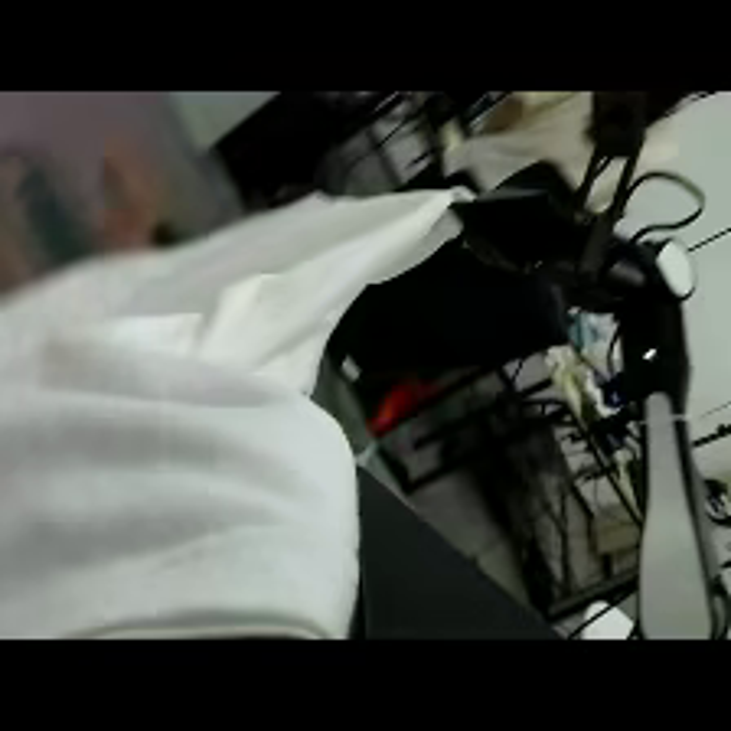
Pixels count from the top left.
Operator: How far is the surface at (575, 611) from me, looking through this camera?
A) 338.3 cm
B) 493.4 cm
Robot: A
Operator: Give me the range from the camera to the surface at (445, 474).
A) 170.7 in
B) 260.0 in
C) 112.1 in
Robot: C
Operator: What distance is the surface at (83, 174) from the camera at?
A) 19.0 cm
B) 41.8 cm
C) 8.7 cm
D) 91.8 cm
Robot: D
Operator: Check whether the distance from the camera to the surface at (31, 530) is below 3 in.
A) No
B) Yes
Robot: A
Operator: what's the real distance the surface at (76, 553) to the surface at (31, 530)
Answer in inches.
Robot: 0.3 in.
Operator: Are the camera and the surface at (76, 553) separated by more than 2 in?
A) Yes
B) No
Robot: A
